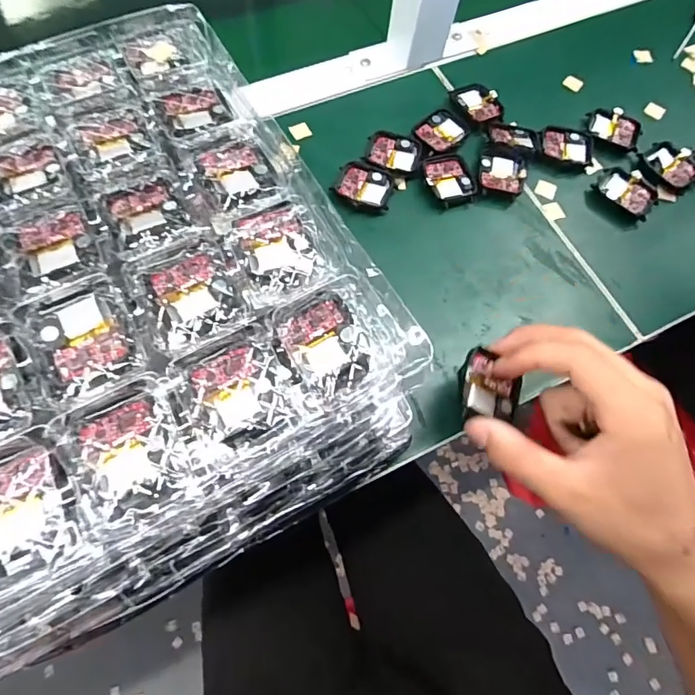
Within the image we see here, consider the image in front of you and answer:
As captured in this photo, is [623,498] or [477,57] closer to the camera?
[623,498]

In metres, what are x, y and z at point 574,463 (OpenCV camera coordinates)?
(0.113, 0.057, 0.239)

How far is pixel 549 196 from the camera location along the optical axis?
0.376m

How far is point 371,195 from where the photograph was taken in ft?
1.160

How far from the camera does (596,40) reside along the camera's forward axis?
44.0 cm

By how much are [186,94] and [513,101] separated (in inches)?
11.50

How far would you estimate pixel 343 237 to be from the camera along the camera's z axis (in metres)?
0.219

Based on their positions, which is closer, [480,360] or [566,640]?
[480,360]

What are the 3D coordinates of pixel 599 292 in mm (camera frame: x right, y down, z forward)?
(187, -43, 347)

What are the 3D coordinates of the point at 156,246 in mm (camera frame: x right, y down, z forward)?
(-94, -51, 221)

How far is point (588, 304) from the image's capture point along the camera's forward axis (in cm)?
34.6

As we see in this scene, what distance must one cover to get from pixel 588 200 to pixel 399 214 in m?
0.160

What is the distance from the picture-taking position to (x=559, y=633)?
947 mm

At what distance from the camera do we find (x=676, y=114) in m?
0.412

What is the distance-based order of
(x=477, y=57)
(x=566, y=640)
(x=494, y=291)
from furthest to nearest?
(x=566, y=640) > (x=477, y=57) > (x=494, y=291)

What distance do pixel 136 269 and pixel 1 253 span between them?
0.227 feet

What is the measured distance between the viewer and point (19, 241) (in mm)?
222

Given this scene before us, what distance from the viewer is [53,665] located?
85.0 centimetres

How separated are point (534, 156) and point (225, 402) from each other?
32.7cm

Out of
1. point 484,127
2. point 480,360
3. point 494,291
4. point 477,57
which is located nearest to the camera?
point 480,360

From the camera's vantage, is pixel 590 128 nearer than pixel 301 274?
No

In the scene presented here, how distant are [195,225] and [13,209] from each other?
94mm

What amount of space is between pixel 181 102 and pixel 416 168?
7.38 inches
